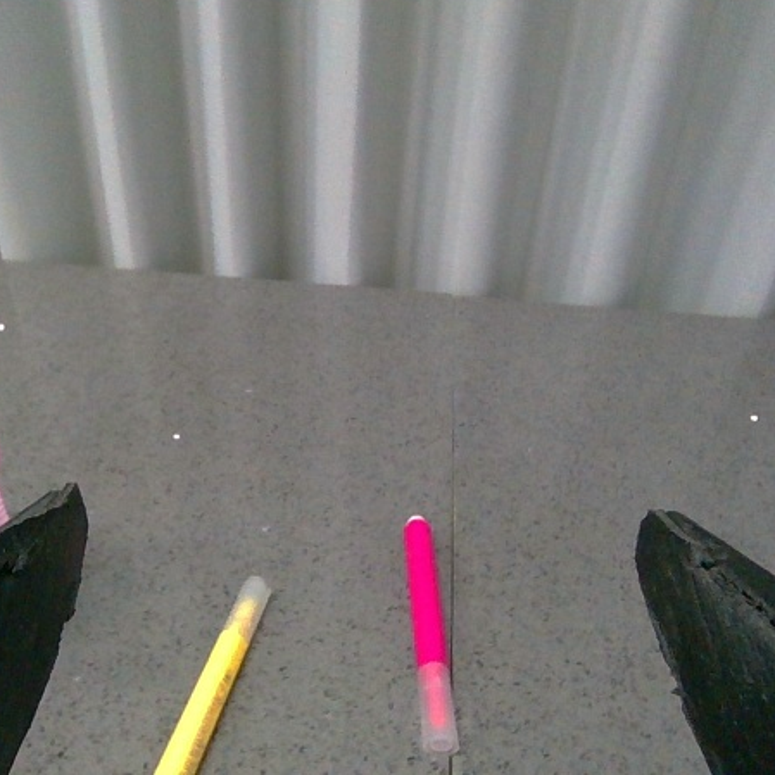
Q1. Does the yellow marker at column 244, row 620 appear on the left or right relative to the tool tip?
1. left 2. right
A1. 1

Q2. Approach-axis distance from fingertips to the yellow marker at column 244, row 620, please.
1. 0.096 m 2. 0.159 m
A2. 2

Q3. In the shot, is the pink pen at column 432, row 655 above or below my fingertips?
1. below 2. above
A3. 1

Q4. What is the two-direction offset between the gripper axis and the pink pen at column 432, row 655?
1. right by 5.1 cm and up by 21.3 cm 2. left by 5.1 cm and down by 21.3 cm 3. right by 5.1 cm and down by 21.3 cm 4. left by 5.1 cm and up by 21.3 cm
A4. 3

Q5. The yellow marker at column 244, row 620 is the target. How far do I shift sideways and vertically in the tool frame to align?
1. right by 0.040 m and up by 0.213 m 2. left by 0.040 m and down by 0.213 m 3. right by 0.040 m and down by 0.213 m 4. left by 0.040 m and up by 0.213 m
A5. 2

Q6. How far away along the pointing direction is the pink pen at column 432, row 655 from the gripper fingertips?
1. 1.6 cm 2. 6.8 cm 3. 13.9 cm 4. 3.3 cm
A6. 3

